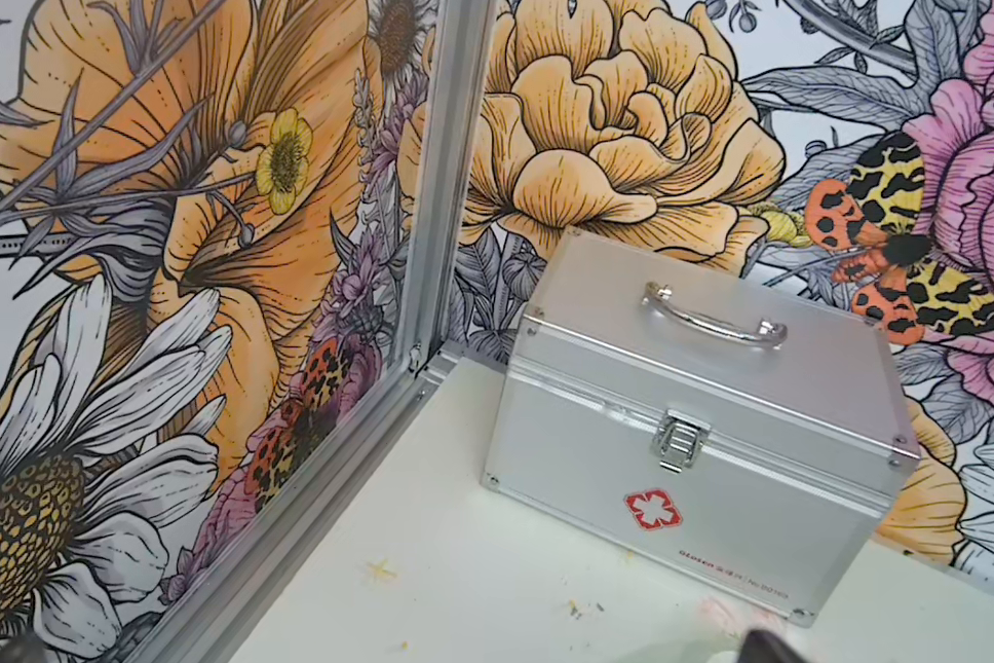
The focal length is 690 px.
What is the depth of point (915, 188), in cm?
49.0
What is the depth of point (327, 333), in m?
0.578
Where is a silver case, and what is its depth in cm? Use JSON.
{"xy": [787, 486], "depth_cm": 45.2}
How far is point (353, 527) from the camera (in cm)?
52.1
